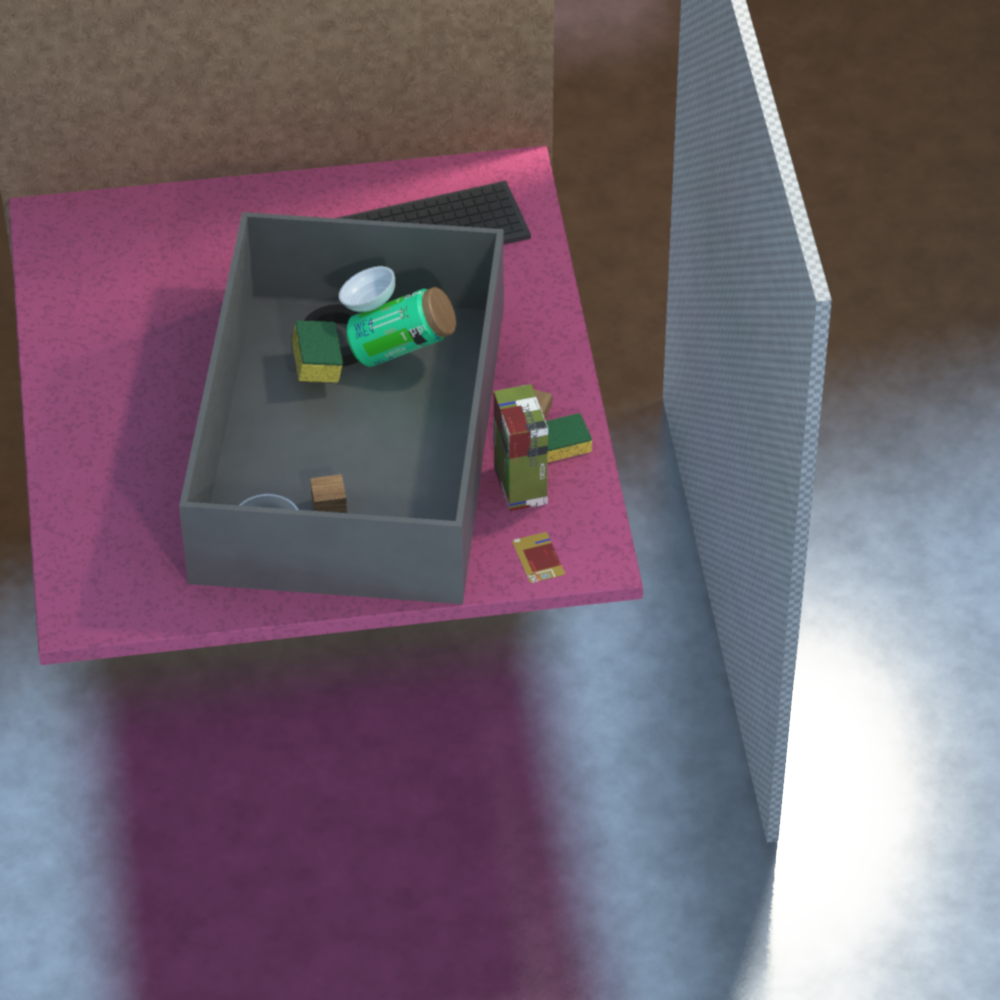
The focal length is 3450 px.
If I'm looking through this camera, how far away is the bowl near (368, 289)?
Options: 17 ft | 33 ft
-> 17 ft
How far into the scene is the card near (538, 557), counting from the camera?
Options: 16 ft | 54 ft | 24 ft | 36 ft
-> 16 ft
What's the straight distance from the box near (520, 447) over to pixel (983, 114)?
Options: 3 ft | 9 ft | 7 ft | 5 ft
-> 7 ft
What's the z-distance of the box near (520, 447) from the camera?
Options: 10 ft | 6 ft | 16 ft | 3 ft
-> 16 ft
What depth does the camera see the sponge near (568, 437) at?
Options: 26 ft | 11 ft | 17 ft
-> 17 ft
Depth to pixel (983, 114), please.
Options: 41 ft | 22 ft
-> 22 ft
What distance is pixel (464, 85) from the camera at?
Options: 18 ft | 10 ft
-> 18 ft
